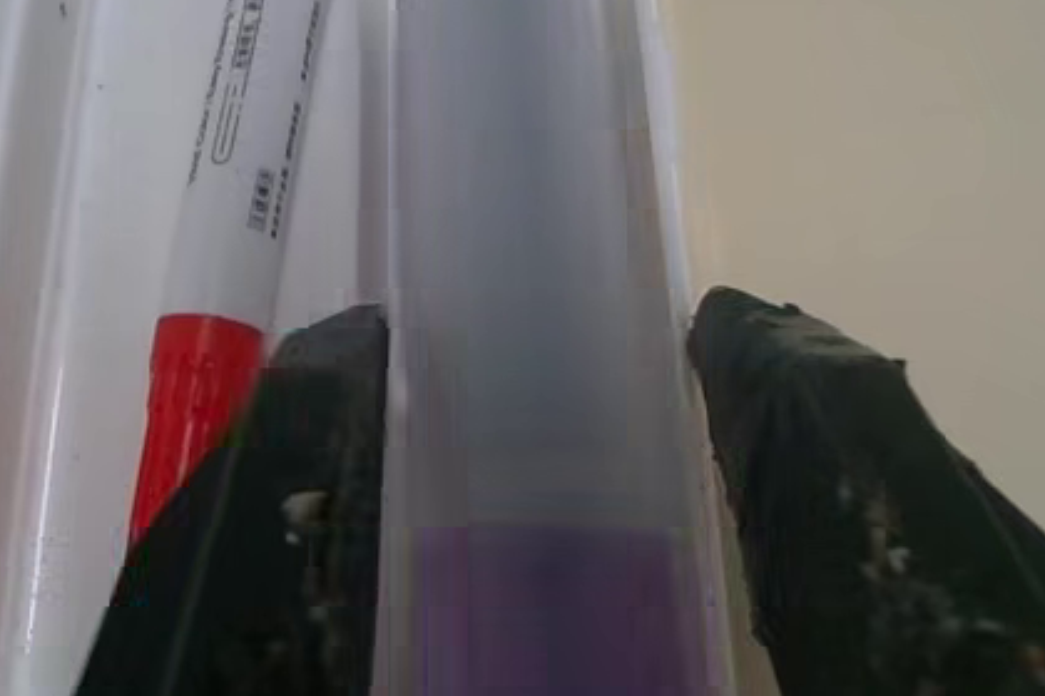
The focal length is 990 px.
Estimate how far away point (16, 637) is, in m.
0.116
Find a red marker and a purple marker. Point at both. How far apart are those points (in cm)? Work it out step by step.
Red marker: at (250, 128), depth ≈ 12.4 cm
Purple marker: at (531, 476), depth ≈ 11.0 cm
Offset in the image plane ≈ 5.3 cm
Depth offset = 12.4 − 11.0 = 1.4 cm
Distance = √(offset in the image plane² + depth offset²) = √(5.3² + 1.4²) = 5.5 cm
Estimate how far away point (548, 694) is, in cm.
9.7
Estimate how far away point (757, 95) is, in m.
0.132
